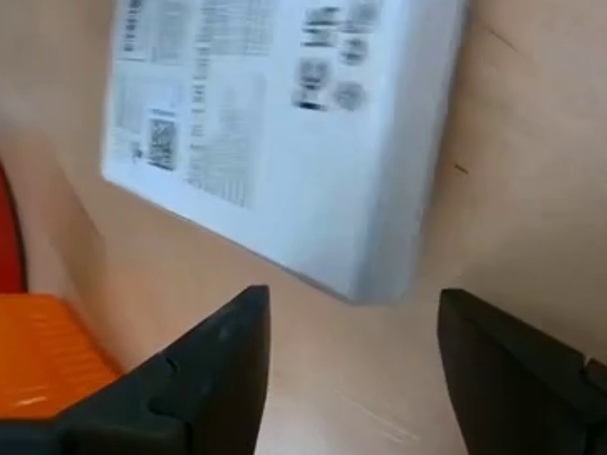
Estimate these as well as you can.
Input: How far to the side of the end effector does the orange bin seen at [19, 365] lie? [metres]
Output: left by 0.125 metres
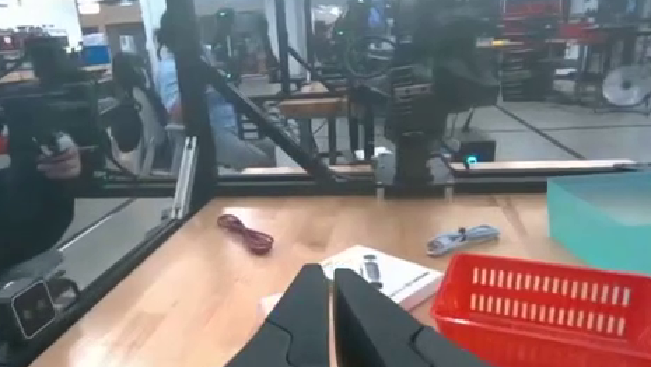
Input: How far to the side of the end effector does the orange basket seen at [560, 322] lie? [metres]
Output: right by 0.207 metres
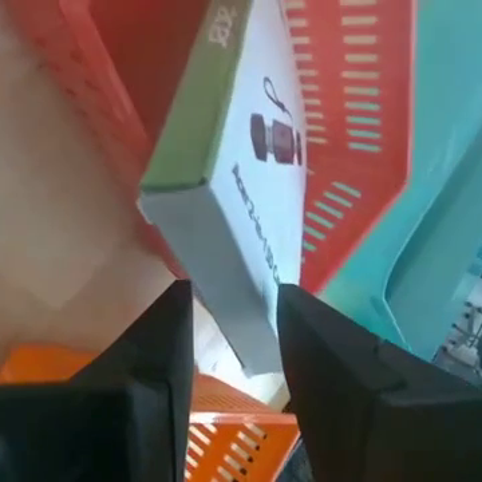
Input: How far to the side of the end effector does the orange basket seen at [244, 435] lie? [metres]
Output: right by 0.014 metres
